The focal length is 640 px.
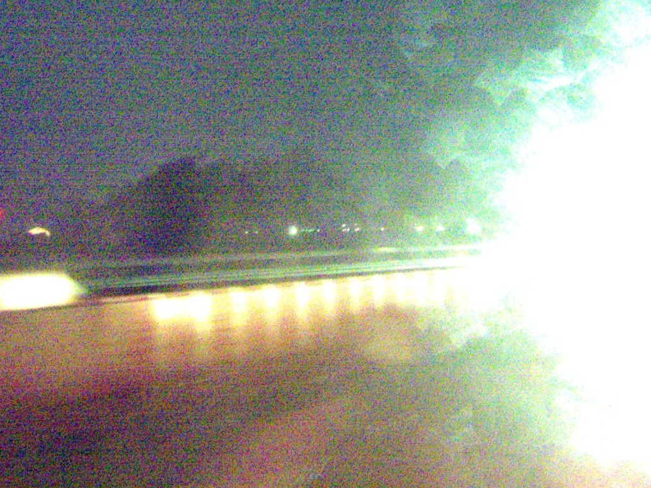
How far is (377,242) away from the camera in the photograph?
66.6ft

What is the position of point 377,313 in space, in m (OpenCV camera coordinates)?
(0.64, 0.86, 8.47)

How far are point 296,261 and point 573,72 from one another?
31.1 feet

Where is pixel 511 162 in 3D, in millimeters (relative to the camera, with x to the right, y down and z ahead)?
(3568, -1554, 13275)

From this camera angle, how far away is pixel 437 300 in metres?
9.31

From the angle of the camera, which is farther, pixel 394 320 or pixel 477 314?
pixel 477 314

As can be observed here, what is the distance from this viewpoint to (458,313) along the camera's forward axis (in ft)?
32.3

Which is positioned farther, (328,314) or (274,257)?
(274,257)

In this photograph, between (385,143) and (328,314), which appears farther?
(328,314)

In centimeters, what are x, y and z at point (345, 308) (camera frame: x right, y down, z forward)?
(22, 75, 790)

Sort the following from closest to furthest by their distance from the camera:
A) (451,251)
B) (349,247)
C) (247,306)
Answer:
(247,306) → (349,247) → (451,251)

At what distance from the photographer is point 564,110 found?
13.0 m

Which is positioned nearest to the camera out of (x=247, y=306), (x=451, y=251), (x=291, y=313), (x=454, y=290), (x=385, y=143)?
(x=385, y=143)

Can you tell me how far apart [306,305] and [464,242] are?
17.4 meters

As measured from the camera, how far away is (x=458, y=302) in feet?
30.2

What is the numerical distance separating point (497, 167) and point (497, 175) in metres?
0.18

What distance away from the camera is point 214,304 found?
245 inches

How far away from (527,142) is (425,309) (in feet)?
17.6

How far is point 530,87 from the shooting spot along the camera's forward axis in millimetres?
13150

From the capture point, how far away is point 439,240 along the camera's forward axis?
23398 mm

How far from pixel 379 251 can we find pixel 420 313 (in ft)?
39.2

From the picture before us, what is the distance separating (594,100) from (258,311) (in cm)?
878

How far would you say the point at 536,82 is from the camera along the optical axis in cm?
1307
